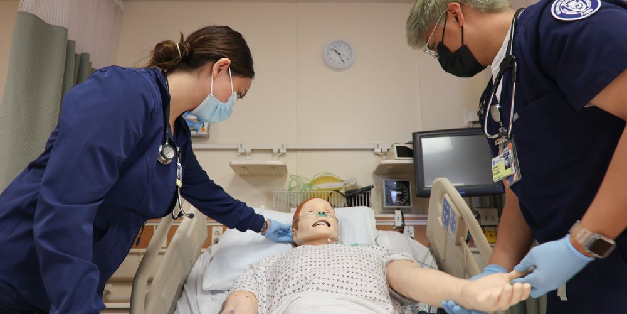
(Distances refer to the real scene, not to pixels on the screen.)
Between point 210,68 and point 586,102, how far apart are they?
44.7 inches

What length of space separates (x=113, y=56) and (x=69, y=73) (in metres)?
0.79

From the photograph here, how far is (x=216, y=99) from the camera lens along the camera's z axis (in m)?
1.43

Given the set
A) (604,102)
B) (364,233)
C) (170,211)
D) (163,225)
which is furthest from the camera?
(364,233)

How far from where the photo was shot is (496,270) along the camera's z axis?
3.99 ft

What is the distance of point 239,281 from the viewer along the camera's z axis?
68.1 inches

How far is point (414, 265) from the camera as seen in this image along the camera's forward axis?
5.26 feet

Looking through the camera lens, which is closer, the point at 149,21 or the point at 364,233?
the point at 364,233

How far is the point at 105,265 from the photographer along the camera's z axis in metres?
1.17

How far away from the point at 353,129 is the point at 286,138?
59 cm

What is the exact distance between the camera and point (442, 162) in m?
2.91

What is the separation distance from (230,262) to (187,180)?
56 cm

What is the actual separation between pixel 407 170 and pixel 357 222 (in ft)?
3.18

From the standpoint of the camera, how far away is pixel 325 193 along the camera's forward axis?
9.96 ft

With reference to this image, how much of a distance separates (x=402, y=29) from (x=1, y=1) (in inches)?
139

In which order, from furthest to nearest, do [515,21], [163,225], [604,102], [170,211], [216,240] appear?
1. [216,240]
2. [163,225]
3. [170,211]
4. [515,21]
5. [604,102]

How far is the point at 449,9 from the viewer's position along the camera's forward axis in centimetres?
124

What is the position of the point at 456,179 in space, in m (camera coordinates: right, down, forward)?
(1.07, 0.17, 2.90)

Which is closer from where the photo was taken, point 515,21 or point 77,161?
point 77,161

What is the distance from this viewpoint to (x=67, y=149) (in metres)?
0.91

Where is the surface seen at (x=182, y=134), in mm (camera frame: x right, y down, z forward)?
(-529, -93, 1561)

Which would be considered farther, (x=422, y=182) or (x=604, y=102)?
(x=422, y=182)

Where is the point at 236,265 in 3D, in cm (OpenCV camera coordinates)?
(-41, 58, 204)
